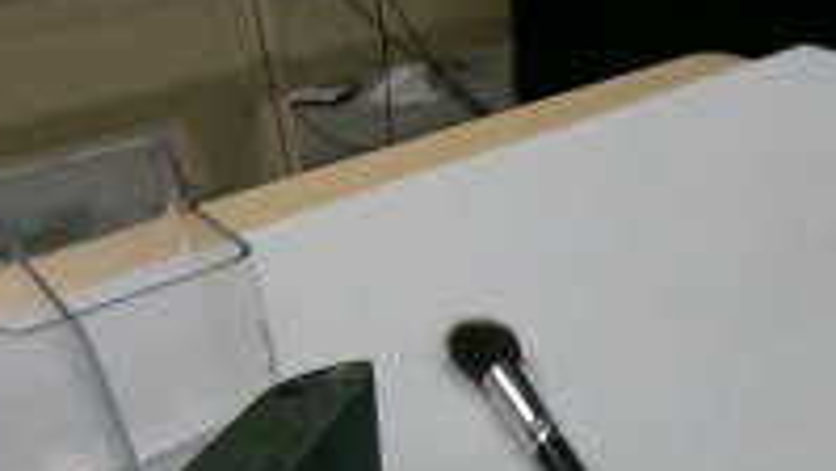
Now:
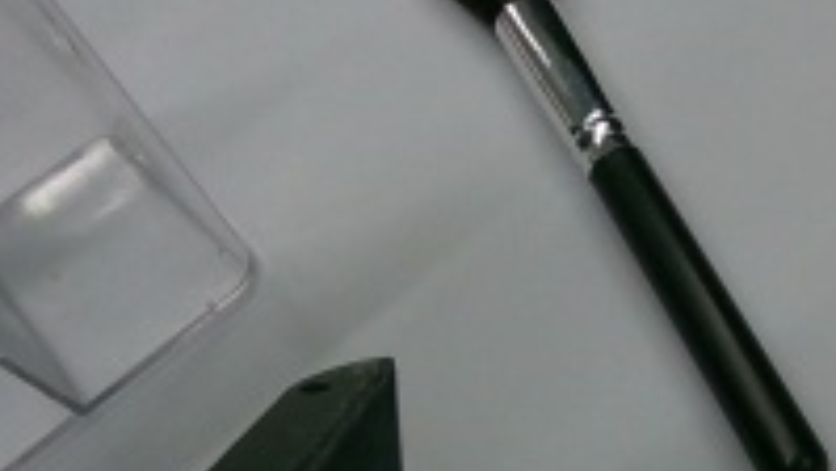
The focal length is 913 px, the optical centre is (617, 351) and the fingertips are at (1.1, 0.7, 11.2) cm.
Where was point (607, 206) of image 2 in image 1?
out of view
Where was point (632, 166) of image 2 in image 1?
[561, 449]
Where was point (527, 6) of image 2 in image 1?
[505, 365]
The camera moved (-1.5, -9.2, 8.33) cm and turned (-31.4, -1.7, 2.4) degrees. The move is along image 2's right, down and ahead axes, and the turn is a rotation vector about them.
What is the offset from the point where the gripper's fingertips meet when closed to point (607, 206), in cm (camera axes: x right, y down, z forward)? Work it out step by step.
In image 1: out of view, so can't triangulate
Depth ≈ 19.4 cm
Right of the camera = (x − centre x) × depth / focal length = (607 − 617) × 19.4 / 913 = -0.2 cm
Down from the camera = (y − centre y) × depth / focal length = (206 − 351) × 19.4 / 913 = -3.1 cm
Offset = (right, down, depth) − fingertips = (-0.2, -3.1, 19.4) − (1.1, 0.7, 11.2) = (-1.3, -3.8, 8.2) cm
Is that point where the fingertips would close? no
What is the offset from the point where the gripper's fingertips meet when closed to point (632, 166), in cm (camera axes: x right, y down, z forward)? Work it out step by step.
In image 1: (561, 449)
Lens distortion: small
Without the rotation = (561, 449) rotated by (31.4, 1.7, -2.4) degrees = (578, -78)
Shift in y = -78 − 166 = -244 px
Pixels from centre = -78 − 351 = -429 px
Depth = (focal length × move down − pixels from centre × move ahead) / shift = (913 × (-9.2) − (-429) × 8.33) / (-244) = (-8399.6 − (-3573.57)) / (-244) = -4826.03 / (-244) = 19.8 cm
Right of the camera = (x − centre x) × depth / focal length = (632 − 617) × 19.8 / 913 = 0.3 cm
Down from the camera = (y − centre y) × depth / focal length = (166 − 351) × 19.8 / 913 = -4.0 cm
Offset = (right, down, depth) − fingertips = (0.3, -4.0, 19.8) − (1.1, 0.7, 11.2) = (-0.8, -4.7, 8.6) cm
Is that point where the fingertips would close? no
